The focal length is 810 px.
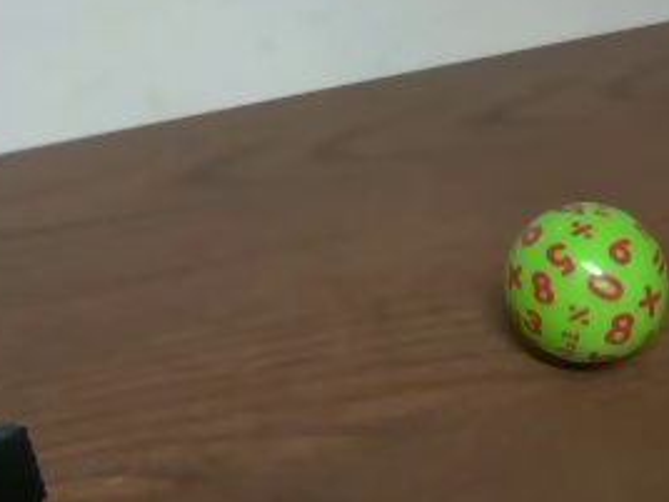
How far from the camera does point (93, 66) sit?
586mm

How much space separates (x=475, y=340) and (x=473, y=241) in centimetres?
7.7

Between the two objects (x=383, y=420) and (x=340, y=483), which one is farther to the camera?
(x=383, y=420)

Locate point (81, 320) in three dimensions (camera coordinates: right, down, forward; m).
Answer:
(-0.128, 0.035, 0.430)

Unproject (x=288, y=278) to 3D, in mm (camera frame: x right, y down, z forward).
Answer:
(-23, 13, 429)

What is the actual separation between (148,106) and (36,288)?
0.194 m

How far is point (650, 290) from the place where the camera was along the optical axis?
306 millimetres

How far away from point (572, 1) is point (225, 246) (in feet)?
1.097

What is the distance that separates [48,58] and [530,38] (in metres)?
0.355

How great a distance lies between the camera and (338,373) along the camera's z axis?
0.365m

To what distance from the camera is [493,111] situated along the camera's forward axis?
545mm

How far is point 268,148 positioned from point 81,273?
0.500 feet

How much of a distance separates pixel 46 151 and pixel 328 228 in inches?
10.29

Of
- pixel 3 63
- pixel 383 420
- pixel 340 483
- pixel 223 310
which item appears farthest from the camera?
pixel 3 63

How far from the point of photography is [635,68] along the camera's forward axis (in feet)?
1.852

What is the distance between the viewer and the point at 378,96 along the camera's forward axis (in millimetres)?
594

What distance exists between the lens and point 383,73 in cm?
61.3

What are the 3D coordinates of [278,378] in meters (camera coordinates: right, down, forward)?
(-0.024, 0.056, 0.370)

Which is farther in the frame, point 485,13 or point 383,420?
point 485,13

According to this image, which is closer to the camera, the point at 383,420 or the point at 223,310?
the point at 383,420

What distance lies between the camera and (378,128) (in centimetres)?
55.2

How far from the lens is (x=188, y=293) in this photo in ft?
1.424

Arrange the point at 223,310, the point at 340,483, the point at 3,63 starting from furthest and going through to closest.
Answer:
the point at 3,63 → the point at 223,310 → the point at 340,483
